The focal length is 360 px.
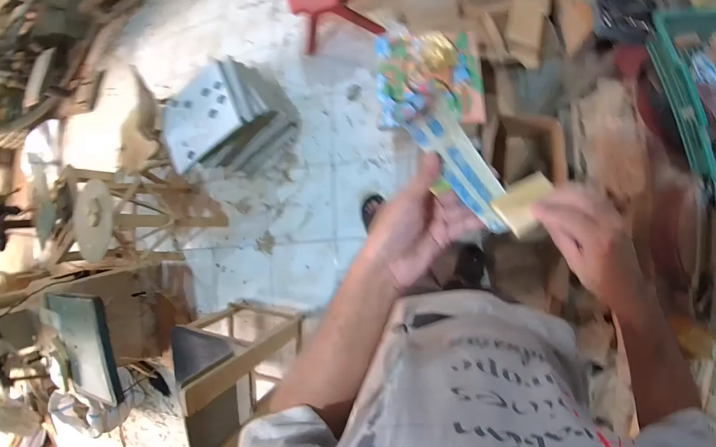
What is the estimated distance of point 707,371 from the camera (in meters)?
0.43

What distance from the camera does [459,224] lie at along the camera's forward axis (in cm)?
34.1

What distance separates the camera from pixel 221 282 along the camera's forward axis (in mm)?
1510

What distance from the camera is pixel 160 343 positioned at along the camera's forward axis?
1.46m

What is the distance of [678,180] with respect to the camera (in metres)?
0.44

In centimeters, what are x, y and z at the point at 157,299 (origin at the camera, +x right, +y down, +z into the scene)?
(-89.9, 30.7, 139.8)

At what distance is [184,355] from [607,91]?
53.67 inches

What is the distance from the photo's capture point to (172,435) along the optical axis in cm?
153.8

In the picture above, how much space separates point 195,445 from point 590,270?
806 mm

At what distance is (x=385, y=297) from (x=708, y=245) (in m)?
0.52

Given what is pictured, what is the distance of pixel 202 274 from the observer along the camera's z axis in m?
1.53

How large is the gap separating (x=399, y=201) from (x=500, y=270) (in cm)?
106.6

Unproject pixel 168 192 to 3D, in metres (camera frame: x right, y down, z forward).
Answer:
(-0.865, -0.149, 1.473)

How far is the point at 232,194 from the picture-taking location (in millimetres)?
1480

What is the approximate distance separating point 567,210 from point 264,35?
161.8 cm

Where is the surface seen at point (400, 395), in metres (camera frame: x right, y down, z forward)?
(0.031, 0.140, 0.272)

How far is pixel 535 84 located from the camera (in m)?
1.15
